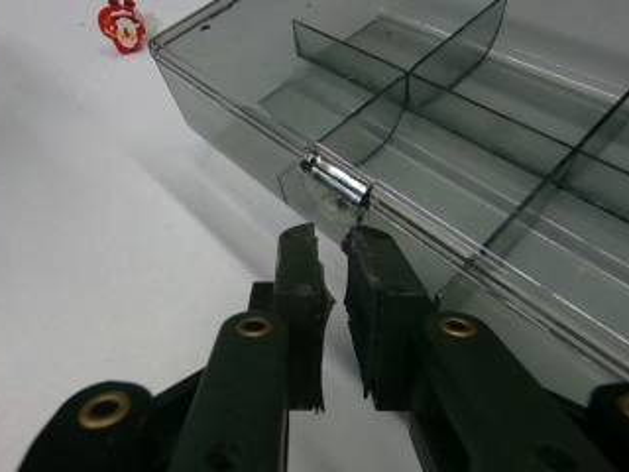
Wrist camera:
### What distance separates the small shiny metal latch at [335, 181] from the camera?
Maybe 0.101 m.

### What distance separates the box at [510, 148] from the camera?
Maybe 0.144 m.

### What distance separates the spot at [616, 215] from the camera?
Maybe 0.137 m.

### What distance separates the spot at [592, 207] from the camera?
Maybe 0.140 m.

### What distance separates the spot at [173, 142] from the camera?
Maybe 0.185 m.

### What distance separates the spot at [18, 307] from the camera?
Maybe 0.149 m.

